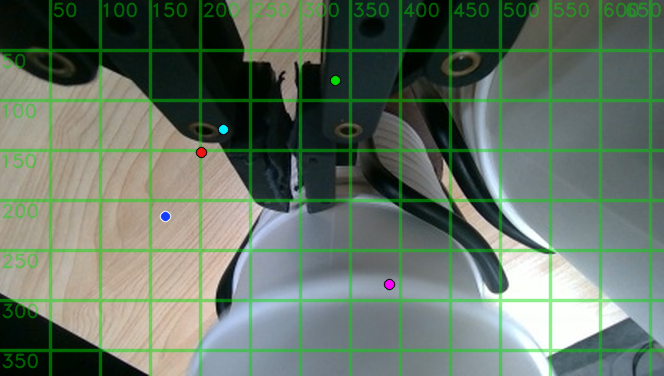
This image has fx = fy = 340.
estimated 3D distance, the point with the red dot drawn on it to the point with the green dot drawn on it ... 201 mm
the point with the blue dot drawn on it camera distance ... 266 mm
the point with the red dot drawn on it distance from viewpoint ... 239 mm
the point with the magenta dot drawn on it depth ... 80 mm
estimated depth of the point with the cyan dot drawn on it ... 73 mm
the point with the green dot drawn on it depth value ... 60 mm
